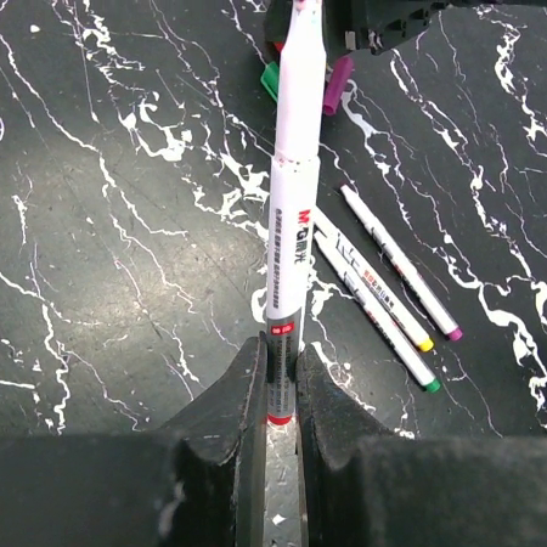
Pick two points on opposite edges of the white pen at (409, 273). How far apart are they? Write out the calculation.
Actual size ≈ 12.9 cm
Edge pixels: (343, 185), (458, 339)
Size in pixels = √((458 - 343)² + (339 - 185)²) = 192 px
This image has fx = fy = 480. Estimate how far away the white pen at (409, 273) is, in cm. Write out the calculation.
Depth = focal length · actual size / size in pixels = 480 · 12.9 / 192 = 32.2 cm
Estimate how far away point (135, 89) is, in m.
0.29
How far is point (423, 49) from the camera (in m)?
0.37
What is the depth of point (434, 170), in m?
0.35
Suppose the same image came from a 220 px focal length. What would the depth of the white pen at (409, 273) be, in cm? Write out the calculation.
Depth = focal length · actual size / size in pixels = 220 · 12.9 / 192 = 14.8 cm
